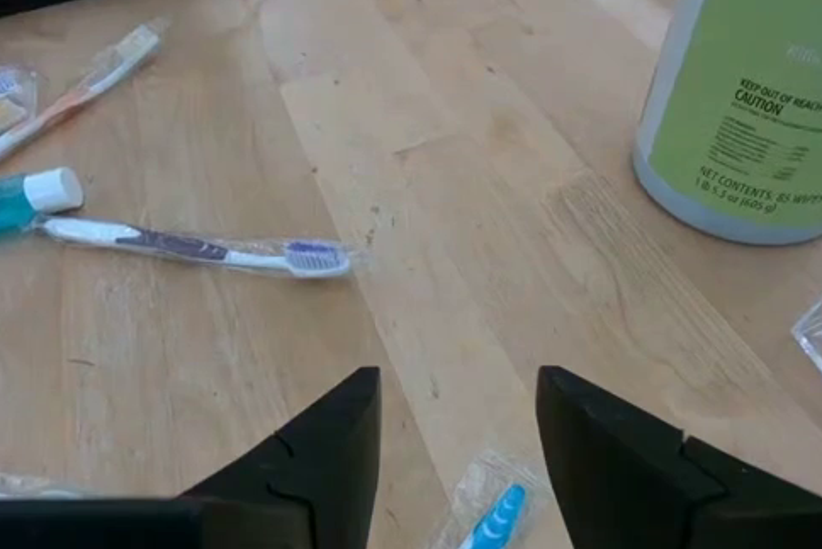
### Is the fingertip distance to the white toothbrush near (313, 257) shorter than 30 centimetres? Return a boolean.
true

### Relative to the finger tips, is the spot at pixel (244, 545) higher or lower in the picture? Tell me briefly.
In the picture, the spot at pixel (244, 545) appears lower than the finger tips.

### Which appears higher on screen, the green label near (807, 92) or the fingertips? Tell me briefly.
The green label near (807, 92) is higher in the picture.

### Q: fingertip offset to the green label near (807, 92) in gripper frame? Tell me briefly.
13.3 centimetres to the right, 5.4 centimetres up and 11.1 centimetres forward.

